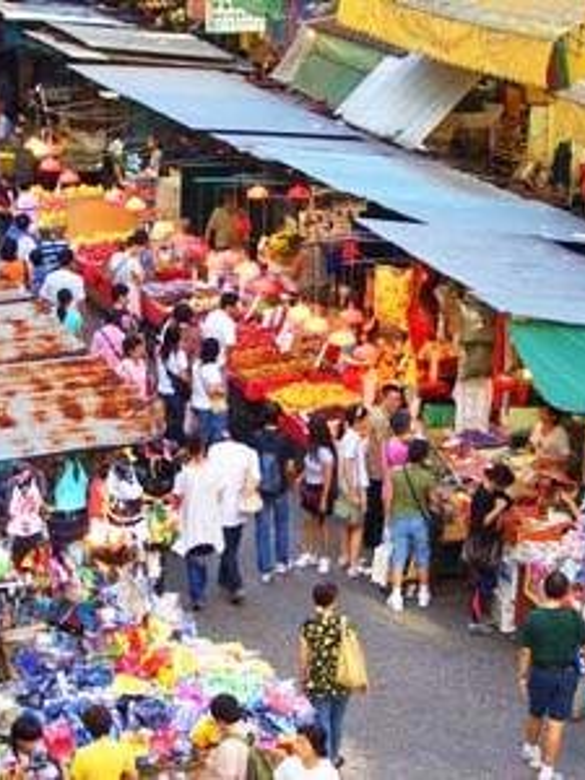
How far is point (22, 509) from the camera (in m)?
13.586
